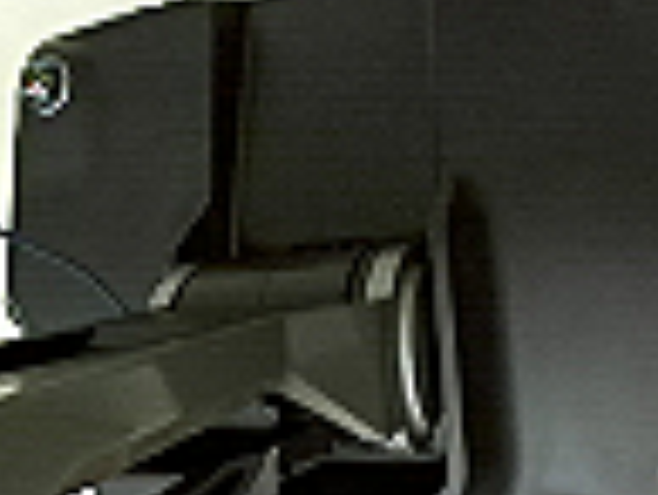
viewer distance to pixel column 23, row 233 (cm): 58.9
